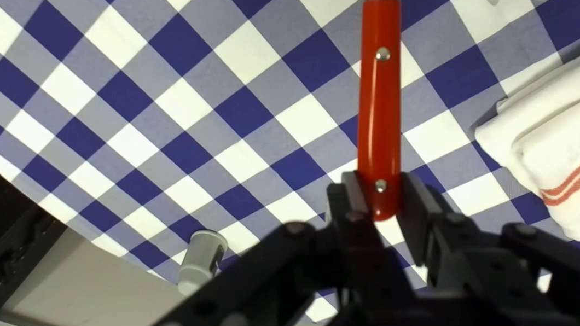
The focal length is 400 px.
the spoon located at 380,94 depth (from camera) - 154 mm
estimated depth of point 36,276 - 1264 mm
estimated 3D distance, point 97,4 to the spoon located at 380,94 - 293 mm
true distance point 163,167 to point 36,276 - 1092 mm
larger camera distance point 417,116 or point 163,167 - point 163,167
